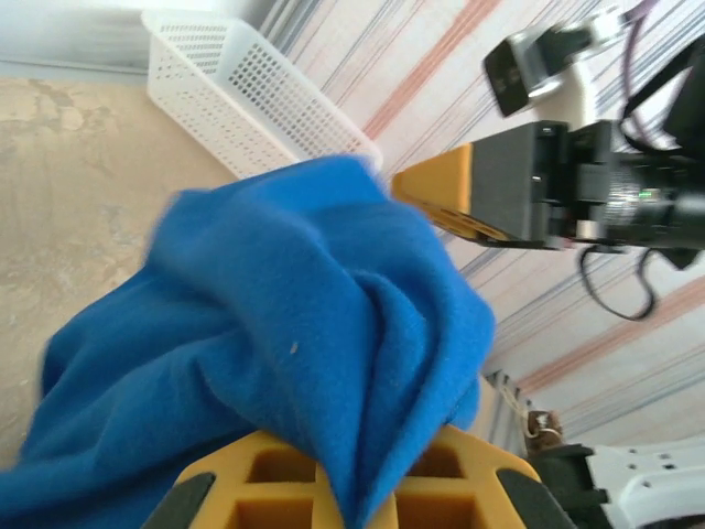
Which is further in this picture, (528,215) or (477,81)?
(477,81)

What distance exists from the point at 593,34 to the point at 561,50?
0.057 ft

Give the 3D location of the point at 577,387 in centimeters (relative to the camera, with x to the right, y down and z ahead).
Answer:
(39.6, 21.6, 73.3)

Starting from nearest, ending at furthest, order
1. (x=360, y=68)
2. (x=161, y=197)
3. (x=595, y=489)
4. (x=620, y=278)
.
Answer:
(x=595, y=489) → (x=161, y=197) → (x=620, y=278) → (x=360, y=68)

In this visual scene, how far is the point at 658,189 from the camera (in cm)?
23.3

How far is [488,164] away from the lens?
0.702 feet

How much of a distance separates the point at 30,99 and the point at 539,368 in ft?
2.712

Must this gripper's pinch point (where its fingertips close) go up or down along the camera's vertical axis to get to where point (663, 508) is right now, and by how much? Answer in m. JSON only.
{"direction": "down", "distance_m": 0.194}

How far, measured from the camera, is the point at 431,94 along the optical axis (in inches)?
27.56

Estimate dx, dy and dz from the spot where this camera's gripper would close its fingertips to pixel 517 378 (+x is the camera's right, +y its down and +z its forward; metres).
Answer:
(0.306, 0.178, 0.682)

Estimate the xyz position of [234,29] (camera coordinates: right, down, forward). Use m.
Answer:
(-0.190, -0.387, 0.709)

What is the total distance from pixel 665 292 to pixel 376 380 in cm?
73.8

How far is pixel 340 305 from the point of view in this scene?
74 millimetres

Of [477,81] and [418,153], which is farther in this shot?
[418,153]

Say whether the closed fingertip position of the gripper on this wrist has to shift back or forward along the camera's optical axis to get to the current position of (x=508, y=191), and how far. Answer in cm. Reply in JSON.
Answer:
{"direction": "forward", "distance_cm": 12.1}

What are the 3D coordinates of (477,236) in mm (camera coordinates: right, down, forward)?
(78, -15, 259)

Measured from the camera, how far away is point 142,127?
555 mm

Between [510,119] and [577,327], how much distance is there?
35.6 cm

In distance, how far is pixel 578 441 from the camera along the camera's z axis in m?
0.759

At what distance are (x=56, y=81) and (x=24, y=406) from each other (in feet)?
1.307

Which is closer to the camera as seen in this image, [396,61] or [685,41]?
[685,41]

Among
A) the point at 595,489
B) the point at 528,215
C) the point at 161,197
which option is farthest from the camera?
the point at 161,197

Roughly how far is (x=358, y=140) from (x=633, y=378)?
604 mm

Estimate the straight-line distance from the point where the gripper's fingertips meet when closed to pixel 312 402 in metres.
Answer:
0.031

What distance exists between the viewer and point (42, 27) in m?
0.545

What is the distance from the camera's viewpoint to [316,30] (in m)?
0.748

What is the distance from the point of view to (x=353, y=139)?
75.6cm
